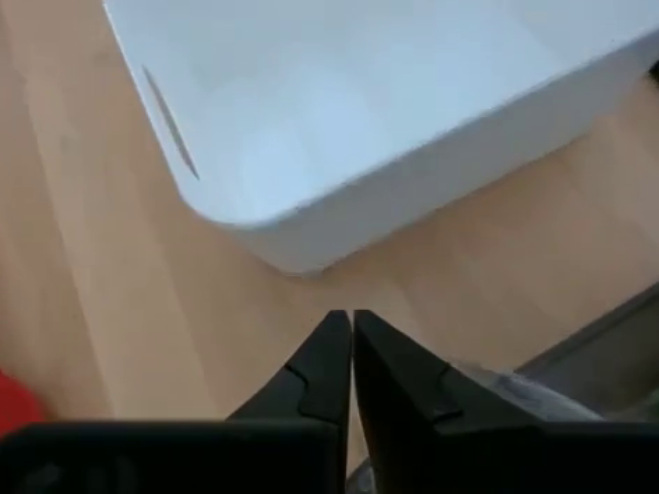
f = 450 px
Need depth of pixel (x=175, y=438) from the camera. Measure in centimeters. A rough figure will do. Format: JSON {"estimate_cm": 3}
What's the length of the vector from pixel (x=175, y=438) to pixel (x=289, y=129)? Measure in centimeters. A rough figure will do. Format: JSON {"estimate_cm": 22}
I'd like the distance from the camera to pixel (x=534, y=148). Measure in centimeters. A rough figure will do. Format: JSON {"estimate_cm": 20}
